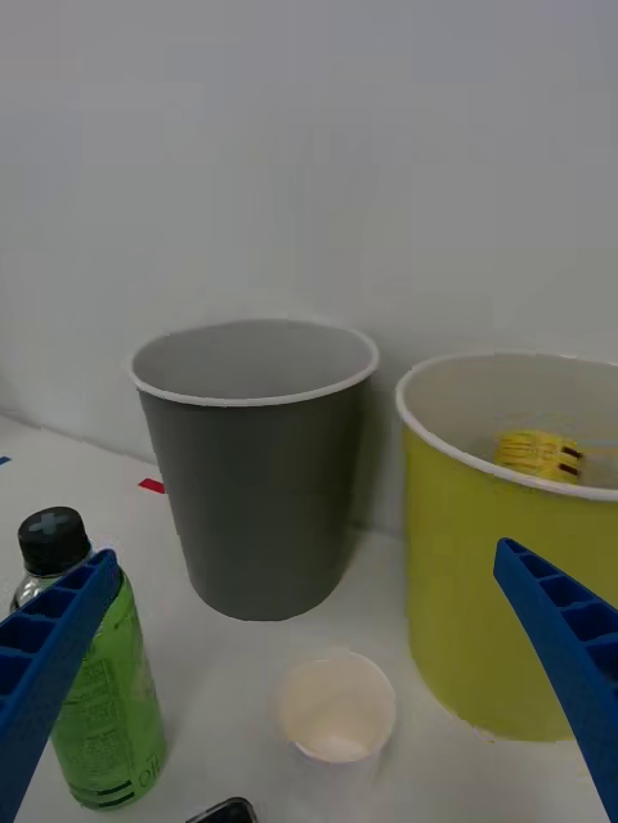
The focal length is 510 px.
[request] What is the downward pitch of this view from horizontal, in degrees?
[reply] approximately 26 degrees
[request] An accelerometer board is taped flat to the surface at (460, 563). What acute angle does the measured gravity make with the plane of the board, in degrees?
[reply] approximately 7 degrees
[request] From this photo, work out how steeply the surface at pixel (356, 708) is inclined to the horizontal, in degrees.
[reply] approximately 74 degrees
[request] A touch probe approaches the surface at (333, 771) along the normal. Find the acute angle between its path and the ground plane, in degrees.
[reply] approximately 13 degrees
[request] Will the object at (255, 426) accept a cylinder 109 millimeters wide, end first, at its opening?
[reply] yep
